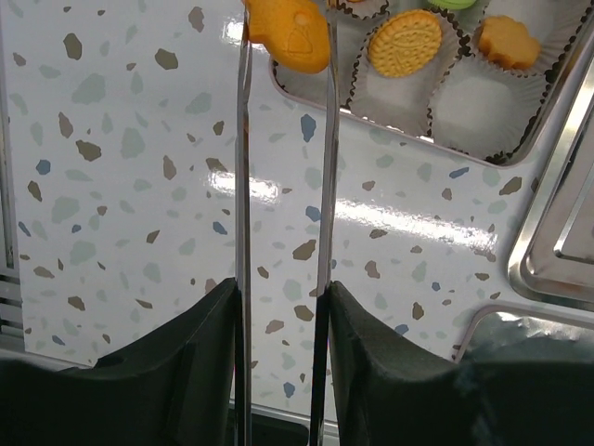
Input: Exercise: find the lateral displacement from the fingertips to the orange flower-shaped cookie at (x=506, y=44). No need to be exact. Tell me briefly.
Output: About 14 cm to the right.
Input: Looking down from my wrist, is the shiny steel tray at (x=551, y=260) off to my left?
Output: No
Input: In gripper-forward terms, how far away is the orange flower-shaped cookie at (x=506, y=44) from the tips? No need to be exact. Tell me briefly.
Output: Still 17 cm.
